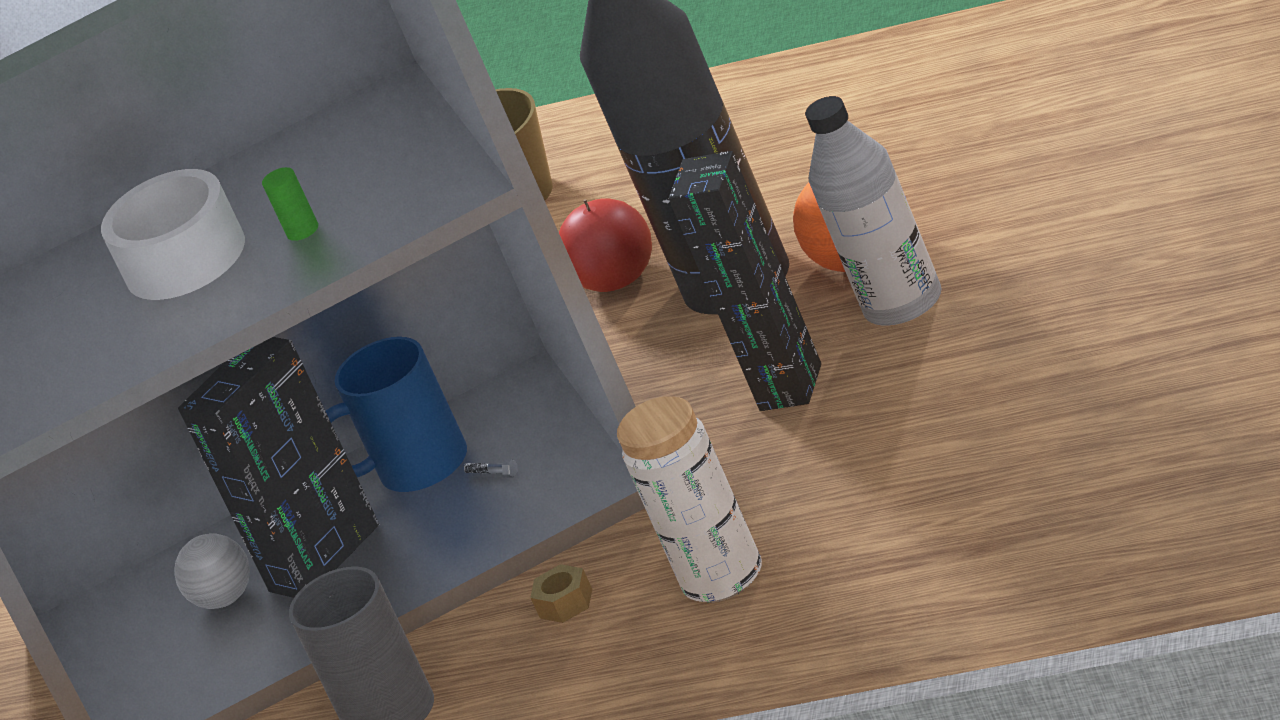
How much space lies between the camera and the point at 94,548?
4566mm

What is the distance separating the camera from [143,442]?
178.73 inches

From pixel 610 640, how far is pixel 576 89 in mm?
2419

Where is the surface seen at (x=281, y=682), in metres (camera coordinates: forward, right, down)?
(4.393, -0.264, 0.238)

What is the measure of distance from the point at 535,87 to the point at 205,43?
91.15 inches

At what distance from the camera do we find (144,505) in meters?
4.564

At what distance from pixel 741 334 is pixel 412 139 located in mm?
287

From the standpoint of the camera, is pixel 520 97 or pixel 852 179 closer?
pixel 852 179

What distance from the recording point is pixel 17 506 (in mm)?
4527

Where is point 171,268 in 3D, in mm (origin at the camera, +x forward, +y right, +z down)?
(4307, -339, -66)

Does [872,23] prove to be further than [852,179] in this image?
Yes

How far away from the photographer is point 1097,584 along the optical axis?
13.656ft

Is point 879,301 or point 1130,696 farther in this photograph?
point 879,301

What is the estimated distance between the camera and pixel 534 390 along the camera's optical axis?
15.036ft

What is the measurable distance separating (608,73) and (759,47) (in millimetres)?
2133

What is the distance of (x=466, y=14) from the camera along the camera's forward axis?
6.904m

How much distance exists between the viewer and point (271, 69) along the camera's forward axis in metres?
4.438
